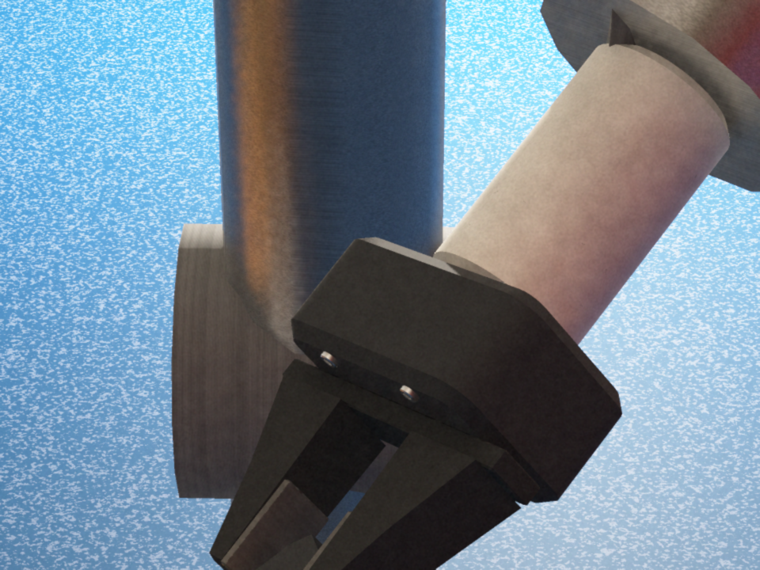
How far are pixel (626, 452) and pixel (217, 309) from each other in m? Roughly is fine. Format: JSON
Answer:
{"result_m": 0.4}
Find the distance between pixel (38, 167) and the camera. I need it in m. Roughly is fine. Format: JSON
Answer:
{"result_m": 1.8}
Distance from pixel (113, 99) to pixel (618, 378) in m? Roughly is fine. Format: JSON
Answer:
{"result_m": 0.5}
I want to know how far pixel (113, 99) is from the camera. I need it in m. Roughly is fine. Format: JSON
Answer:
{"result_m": 1.9}
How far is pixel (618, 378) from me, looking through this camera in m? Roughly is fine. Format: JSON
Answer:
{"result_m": 1.5}
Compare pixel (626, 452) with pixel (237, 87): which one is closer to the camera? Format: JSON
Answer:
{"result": "pixel (237, 87)"}
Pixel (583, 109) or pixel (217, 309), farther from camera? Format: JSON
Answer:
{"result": "pixel (217, 309)"}
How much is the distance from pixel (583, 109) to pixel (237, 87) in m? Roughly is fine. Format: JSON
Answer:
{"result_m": 0.3}
